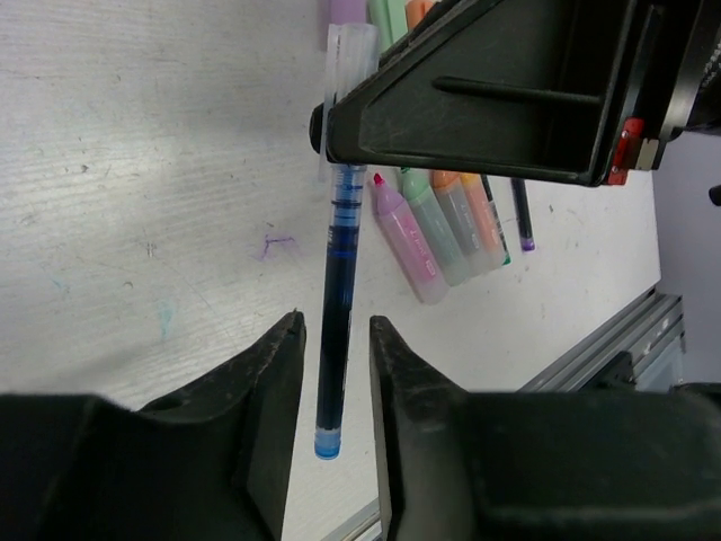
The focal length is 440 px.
What's the overall length of the pink marker (mm)?
102 millimetres
Check whether the width of the pink marker is under 10 millimetres.
no
Along the viewing direction, how far away is the pink marker (mm)?
299 millimetres
